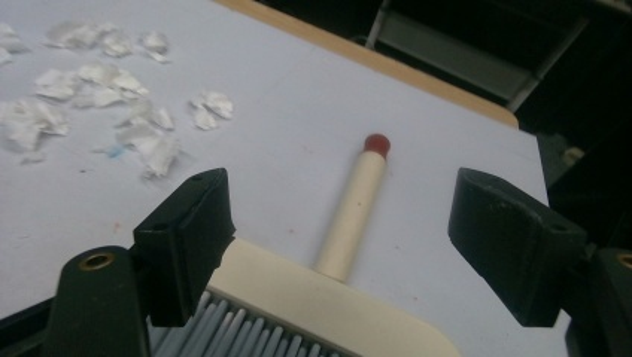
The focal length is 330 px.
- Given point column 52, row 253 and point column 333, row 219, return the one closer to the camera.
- Point column 52, row 253.
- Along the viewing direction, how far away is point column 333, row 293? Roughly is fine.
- 16 centimetres.
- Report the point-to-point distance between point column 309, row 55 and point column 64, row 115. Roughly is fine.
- 25 centimetres.
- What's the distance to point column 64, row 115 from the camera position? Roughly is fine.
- 23 centimetres.
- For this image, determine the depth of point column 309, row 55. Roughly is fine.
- 38 centimetres.
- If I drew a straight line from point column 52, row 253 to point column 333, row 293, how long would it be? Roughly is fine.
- 14 centimetres.
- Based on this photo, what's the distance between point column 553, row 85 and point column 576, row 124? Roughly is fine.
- 31 centimetres.
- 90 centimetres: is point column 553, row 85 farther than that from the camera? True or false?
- True.
